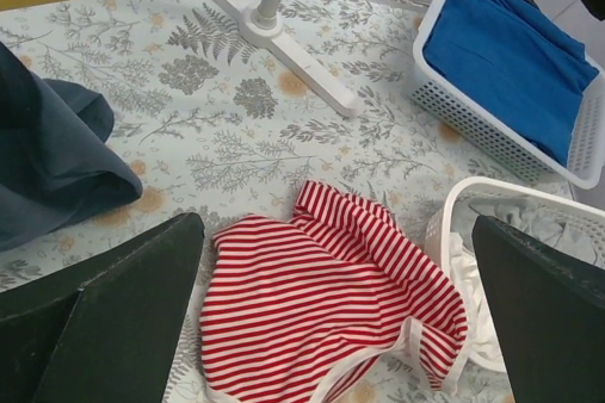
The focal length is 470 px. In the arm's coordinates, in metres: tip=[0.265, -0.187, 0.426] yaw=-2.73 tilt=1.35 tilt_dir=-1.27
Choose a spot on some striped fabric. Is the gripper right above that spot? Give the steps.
Striped fabric: pixel (322, 291)
Spot straight below the gripper: (166, 339)
Error right in the picture ≈ 0.146 m
Error up in the picture ≈ 0.053 m
Picture right, in the arm's axes = (cos(yaw), sin(yaw)) = (cos(-2.73), sin(-2.73)) = (-0.916, -0.400)
Picture up, in the arm's axes = (-sin(yaw), cos(yaw)) = (0.400, -0.916)
Move = error right × picture right + error up × picture up = 0.146 × (-0.916, -0.400) + 0.053 × (0.400, -0.916) = (-0.113, -0.107) m
Goal = tip + move = (0.265, -0.187) + (-0.113, -0.107) = (0.152, -0.294) m
Distance to move = √((-0.113)² + (-0.107)²) = 0.156 m
Lined up (within 0.02 m)? 0.156 ≥ 0.02, so no
